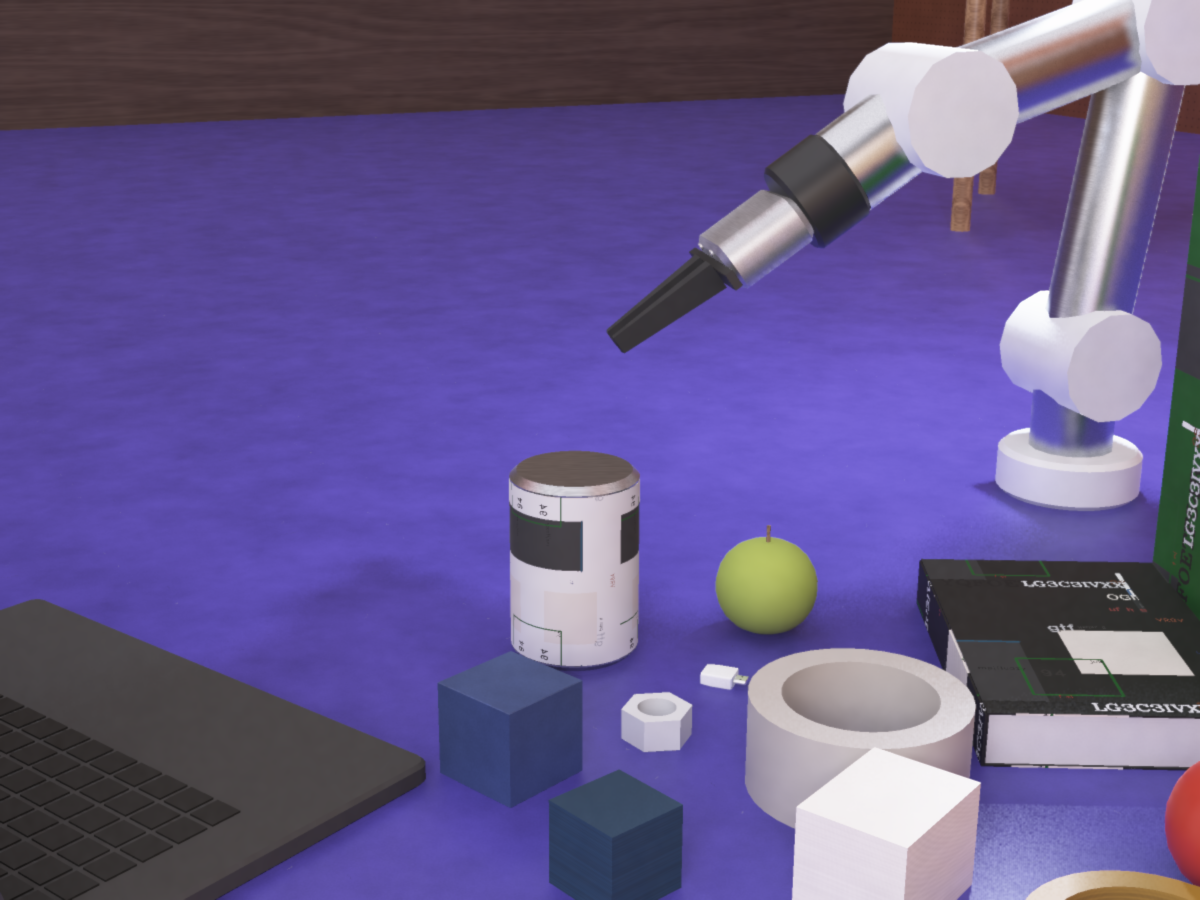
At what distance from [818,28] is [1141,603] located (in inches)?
142.59

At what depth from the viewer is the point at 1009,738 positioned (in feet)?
2.627

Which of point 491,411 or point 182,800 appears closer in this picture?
point 182,800

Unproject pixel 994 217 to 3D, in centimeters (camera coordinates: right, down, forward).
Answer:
(59.7, -35.2, 242.7)

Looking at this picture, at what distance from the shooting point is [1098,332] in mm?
1130

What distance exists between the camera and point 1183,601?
931 mm

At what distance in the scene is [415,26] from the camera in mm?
3828

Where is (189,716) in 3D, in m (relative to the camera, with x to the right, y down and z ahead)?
(-0.211, 0.137, 0.826)

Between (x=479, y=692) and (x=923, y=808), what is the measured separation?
22.0 cm

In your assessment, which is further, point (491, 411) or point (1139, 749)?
point (491, 411)

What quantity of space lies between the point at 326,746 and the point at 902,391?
0.824 metres

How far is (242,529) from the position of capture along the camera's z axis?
3.686 feet

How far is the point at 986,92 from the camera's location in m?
1.011

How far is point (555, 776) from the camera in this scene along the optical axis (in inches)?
30.80

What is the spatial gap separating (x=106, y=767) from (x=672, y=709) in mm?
283

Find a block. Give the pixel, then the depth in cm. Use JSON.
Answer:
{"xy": [887, 833], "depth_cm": 64.8}

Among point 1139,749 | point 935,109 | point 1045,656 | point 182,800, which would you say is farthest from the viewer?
point 935,109

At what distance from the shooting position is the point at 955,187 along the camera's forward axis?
2.293 metres
